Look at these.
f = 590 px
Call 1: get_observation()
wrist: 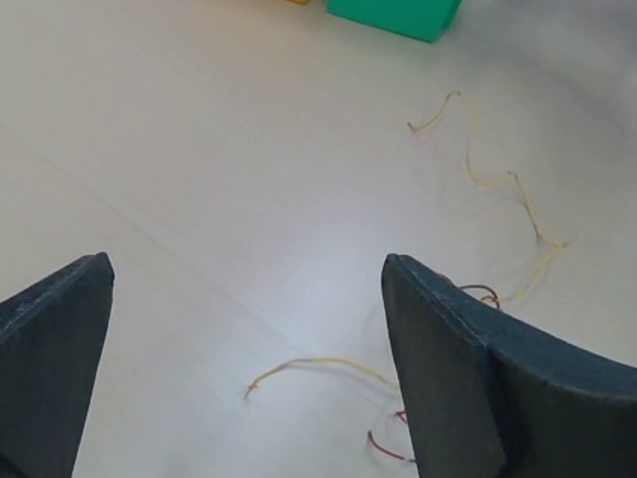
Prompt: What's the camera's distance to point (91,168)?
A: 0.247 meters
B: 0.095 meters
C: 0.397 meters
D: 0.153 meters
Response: C

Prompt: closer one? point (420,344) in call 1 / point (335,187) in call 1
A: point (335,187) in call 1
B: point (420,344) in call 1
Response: B

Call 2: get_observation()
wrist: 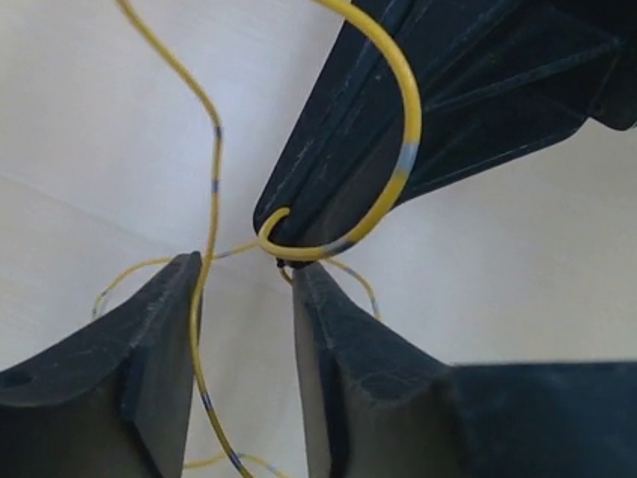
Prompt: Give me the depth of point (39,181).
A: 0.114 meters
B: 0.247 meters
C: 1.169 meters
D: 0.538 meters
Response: B

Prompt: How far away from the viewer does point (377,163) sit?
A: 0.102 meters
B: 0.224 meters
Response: A

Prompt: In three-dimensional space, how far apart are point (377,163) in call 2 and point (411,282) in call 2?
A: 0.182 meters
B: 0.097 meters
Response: A

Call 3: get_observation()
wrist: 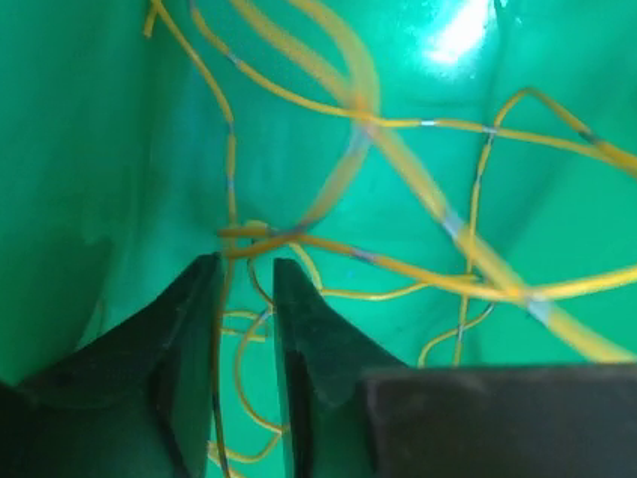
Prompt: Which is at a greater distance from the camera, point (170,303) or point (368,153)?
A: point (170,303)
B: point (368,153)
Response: B

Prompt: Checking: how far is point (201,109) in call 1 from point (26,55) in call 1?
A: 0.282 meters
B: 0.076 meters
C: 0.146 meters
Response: C

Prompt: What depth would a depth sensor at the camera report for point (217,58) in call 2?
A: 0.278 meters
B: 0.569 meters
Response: A

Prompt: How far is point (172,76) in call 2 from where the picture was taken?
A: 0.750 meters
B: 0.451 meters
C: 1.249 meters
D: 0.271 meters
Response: D

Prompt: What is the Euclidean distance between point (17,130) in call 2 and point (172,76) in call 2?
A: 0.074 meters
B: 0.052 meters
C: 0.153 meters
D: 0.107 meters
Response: A

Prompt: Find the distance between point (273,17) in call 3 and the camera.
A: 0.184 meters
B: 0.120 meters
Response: B

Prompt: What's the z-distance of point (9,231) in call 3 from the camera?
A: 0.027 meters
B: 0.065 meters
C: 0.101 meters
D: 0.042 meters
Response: B

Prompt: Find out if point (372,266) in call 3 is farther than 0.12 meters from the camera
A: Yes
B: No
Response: A

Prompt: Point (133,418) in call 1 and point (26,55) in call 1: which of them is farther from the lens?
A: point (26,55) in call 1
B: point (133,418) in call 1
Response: A

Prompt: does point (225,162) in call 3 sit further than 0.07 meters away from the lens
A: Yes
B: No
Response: A

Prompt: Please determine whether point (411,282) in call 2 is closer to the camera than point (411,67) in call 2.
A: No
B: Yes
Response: A

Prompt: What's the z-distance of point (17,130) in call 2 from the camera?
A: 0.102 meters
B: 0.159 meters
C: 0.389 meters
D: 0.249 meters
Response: D

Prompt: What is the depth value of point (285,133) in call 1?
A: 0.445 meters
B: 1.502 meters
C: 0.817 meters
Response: A

